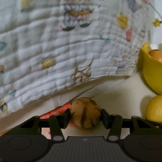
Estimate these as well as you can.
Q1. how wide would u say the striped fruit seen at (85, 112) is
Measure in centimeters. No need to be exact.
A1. around 5 centimeters

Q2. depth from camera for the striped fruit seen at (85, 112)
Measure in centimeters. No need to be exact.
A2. around 13 centimeters

